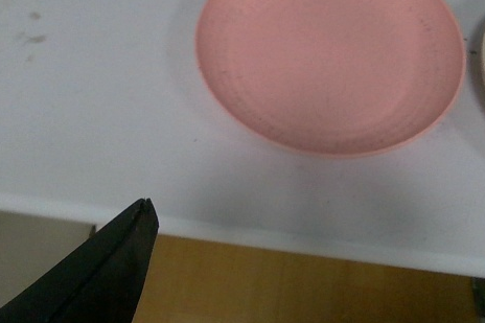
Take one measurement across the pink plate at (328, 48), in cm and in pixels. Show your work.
Actual span: about 22.1 cm
Edges: (198, 30), (463, 71)
Span in the image = sqrt((463 - 198)^2 + (71 - 30)^2) = 268 px
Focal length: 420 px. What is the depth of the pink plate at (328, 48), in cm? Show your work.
Distance from the camera = focal length * actual span / span in the image = 420 * 22.1 / 268 = 34.6 cm
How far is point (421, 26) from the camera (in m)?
0.385
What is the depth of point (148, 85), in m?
0.359
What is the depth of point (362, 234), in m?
0.295
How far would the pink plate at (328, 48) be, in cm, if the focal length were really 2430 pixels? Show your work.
Distance from the camera = focal length * actual span / span in the image = 2430 * 22.1 / 268 = 200.4 cm
